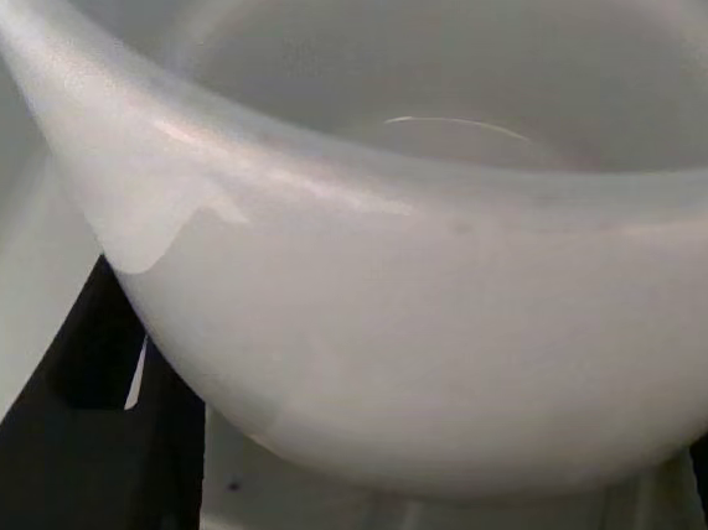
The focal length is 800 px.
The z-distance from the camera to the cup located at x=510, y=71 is 12.6cm.
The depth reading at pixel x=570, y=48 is 12.1cm.
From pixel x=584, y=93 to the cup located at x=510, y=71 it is 1.2cm.
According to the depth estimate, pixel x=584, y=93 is 12.3cm from the camera.
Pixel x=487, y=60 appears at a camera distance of 12.6cm.
